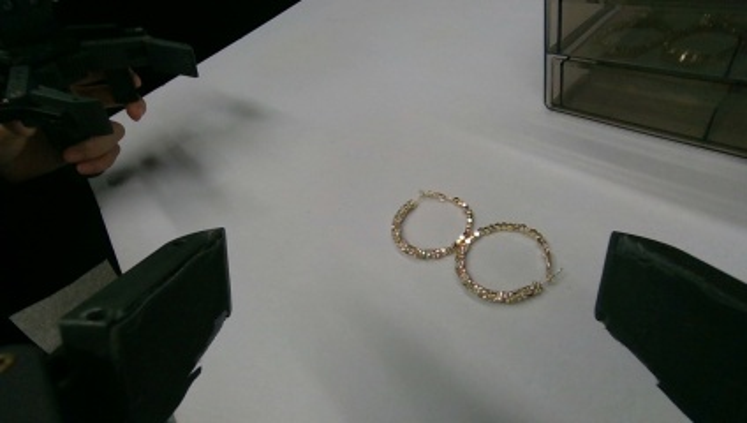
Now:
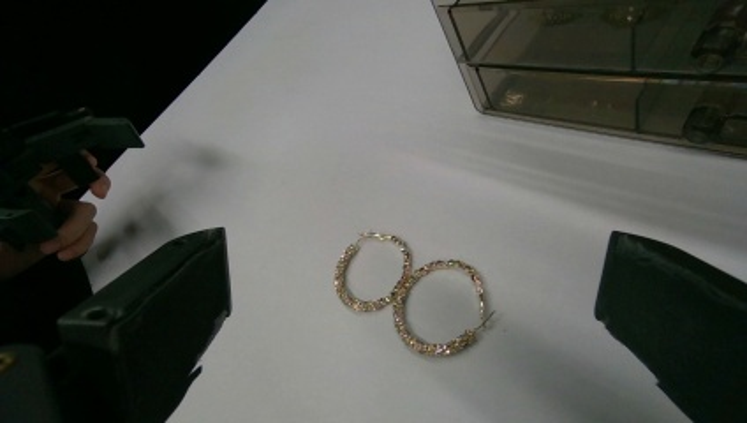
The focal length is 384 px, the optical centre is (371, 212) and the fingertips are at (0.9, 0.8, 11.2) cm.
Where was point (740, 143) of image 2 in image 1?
out of view
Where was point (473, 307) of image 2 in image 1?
[537, 265]
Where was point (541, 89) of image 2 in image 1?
[619, 90]
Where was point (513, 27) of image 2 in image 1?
[613, 22]
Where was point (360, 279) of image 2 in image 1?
[418, 231]
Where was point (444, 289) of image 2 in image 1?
[508, 248]
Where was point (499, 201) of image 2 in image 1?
[565, 182]
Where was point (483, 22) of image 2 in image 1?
[588, 13]
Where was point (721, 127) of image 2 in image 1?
out of view
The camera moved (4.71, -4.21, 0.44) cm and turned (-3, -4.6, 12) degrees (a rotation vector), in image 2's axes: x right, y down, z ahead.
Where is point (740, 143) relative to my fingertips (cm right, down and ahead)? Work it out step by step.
In image 1: out of view, so can't triangulate
Depth ≈ 13.4 cm
Right of the camera = (x - centre x) * depth / focal length = (740 - 371) * 13.4 / 384 = 12.9 cm
Down from the camera = (y - centre y) * depth / focal length = (143 - 212) * 13.4 / 384 = -2.4 cm
Offset = (right, down, depth) - fingertips = (12.9, -2.4, 13.4) - (0.9, 0.8, 11.2) = (12.0, -3.2, 2.2) cm
Between the fingers? no
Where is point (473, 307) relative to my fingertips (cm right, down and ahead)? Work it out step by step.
In image 1: (537, 265)
Lens distortion: small
With the camera's turn undone = (537, 265) rotated by (3, 4.6, -12) degrees = (580, 206)
Disparity in x = 580 - 473 = 107 px
Pixels from centre = 580 - 371 = 209 px
Depth = (focal length * move right - pixels from centre * move ahead) / disparity = (384 * 4.71 - 209 * 0.44) / 107 = (1808.64 - 91.96) / 107 = 1716.68 / 107 = 16.0 cm
Right of the camera = (x - centre x) * depth / focal length = (473 - 371) * 16.0 / 384 = 4.2 cm
Down from the camera = (y - centre y) * depth / focal length = (307 - 212) * 16.0 / 384 = 4.0 cm
Offset = (right, down, depth) - fingertips = (4.2, 4.0, 16.0) - (0.9, 0.8, 11.2) = (3.3, 3.2, 4.8) cm
Between the fingers? no
